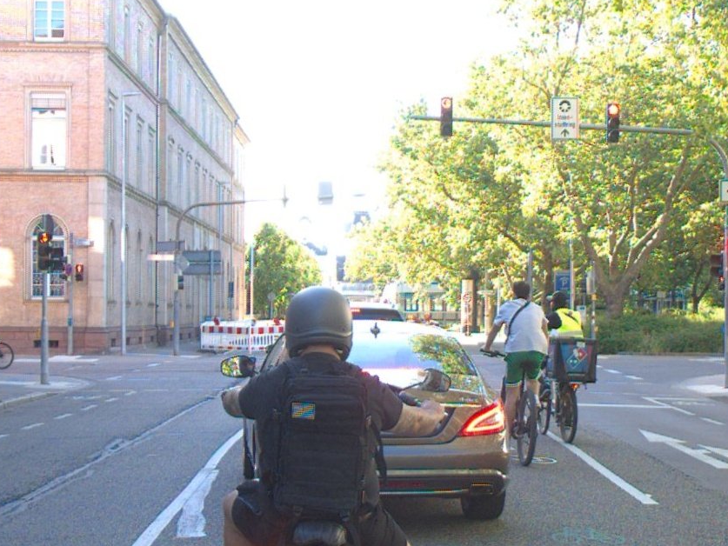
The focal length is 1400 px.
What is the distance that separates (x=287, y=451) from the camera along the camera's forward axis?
503cm

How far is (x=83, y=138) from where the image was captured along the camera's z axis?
48.5 metres

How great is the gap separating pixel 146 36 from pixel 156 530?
4917 cm

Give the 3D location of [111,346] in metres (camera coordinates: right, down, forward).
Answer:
(-8.75, 2.42, 48.83)

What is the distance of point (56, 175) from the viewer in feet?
159

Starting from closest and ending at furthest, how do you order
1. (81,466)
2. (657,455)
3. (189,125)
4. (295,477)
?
(295,477)
(81,466)
(657,455)
(189,125)

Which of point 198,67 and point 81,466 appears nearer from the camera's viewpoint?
point 81,466

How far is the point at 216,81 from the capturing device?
3020 inches

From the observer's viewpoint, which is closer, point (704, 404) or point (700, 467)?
point (700, 467)

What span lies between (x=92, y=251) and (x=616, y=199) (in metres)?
21.1

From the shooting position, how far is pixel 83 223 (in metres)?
48.4

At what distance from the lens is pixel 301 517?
16.2ft

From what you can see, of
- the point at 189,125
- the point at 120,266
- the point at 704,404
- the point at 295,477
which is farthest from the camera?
the point at 189,125

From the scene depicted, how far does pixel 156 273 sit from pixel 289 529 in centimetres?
5597

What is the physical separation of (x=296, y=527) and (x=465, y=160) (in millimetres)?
71162

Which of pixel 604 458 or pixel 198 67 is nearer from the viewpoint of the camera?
pixel 604 458

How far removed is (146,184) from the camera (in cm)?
5778

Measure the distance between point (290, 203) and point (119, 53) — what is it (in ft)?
26.6

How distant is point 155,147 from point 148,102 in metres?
2.35

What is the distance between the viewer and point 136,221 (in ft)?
182

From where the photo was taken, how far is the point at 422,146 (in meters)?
76.5

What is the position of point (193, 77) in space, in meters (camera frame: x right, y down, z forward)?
(-8.60, -9.40, 71.48)

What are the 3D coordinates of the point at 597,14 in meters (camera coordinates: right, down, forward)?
(3.96, -4.16, 23.80)
